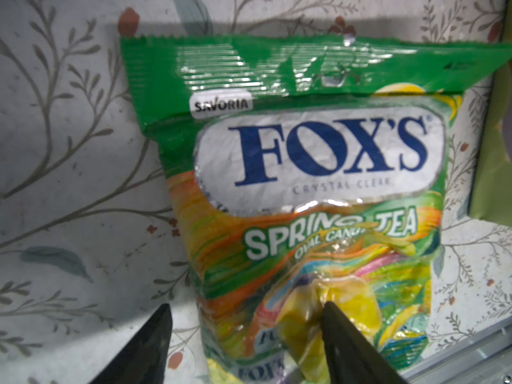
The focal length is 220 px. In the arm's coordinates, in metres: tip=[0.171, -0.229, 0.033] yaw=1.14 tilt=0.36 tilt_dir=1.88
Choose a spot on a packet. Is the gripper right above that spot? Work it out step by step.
Packet: at (304, 157)
Spot straight below the gripper: (244, 317)
Offset right in the picture ≈ 0.017 m
Offset up in the picture ≈ 0.065 m
Picture right, in the arm's axes = (cos(yaw), sin(yaw)) = (cos(1.14), sin(1.14)) = (0.418, 0.909)
Picture up, in the arm's axes = (-sin(yaw), cos(yaw)) = (-0.909, 0.418)
Move = offset right * picture right + offset up * picture up = 0.017 * (0.418, 0.909) + 0.065 * (-0.909, 0.418) = (-0.052, 0.043) m
New position = tip + move = (0.171, -0.229) + (-0.052, 0.043) = (0.119, -0.186) m
Distance to move = sqrt((-0.052)^2 + 0.043^2) = 0.067 m
Lined up (within 0.02 m)? 0.067 >= 0.02, so no
